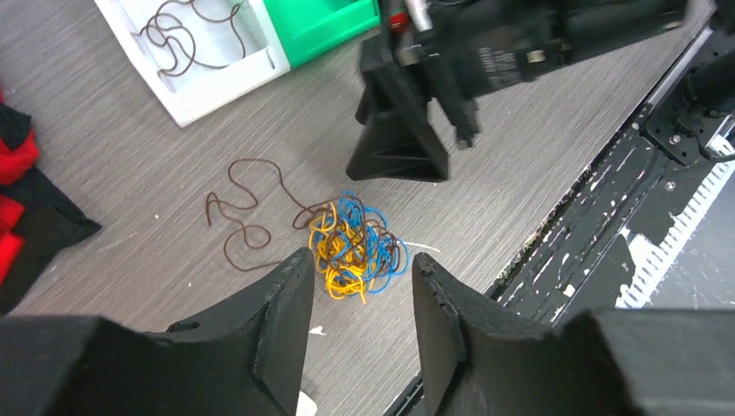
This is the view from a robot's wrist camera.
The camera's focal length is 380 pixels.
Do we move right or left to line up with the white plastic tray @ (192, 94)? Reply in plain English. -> Left, no doubt.
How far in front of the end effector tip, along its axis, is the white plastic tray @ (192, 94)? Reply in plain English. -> 21.6 centimeters from the fingertips.
